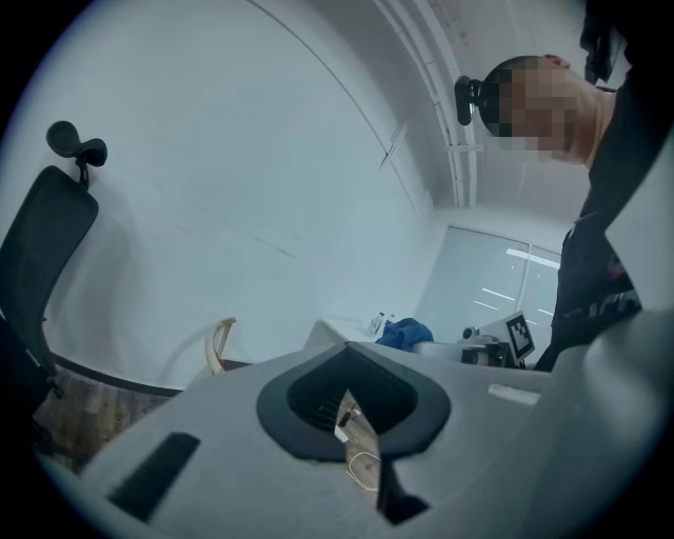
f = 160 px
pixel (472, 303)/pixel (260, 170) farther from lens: pixel (472, 303)
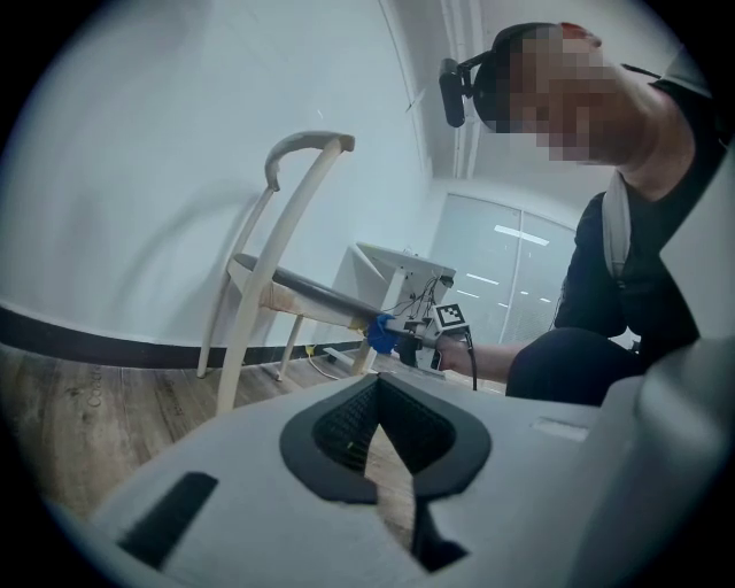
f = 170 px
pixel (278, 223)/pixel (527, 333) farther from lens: pixel (527, 333)
